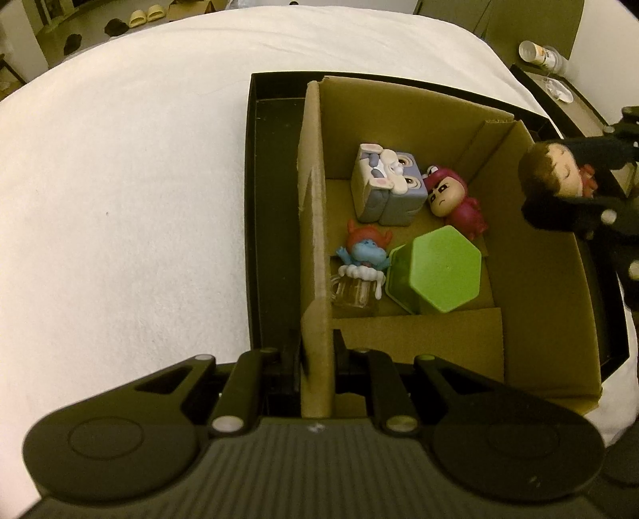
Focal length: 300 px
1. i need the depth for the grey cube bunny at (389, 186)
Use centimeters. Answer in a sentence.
The camera is separated from the grey cube bunny at (389, 186) by 17.5 centimetres.
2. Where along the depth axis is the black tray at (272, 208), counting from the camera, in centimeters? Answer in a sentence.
Along the camera's viewing axis, the black tray at (272, 208) is 21.7 centimetres out.
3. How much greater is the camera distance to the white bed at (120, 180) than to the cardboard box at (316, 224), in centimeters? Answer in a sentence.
Behind the cardboard box at (316, 224), at a greater camera distance, sits the white bed at (120, 180), by 10.1 centimetres.
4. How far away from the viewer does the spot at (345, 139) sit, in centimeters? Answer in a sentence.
The depth at the spot at (345, 139) is 18.3 centimetres.
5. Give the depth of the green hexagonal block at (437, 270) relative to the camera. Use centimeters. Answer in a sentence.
The photo places the green hexagonal block at (437, 270) at a depth of 15.0 centimetres.
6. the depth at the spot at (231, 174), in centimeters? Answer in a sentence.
The range from the camera to the spot at (231, 174) is 22.3 centimetres.
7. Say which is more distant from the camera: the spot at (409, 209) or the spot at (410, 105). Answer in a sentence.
Of the two, the spot at (409, 209) and the spot at (410, 105), the farther is the spot at (409, 209).
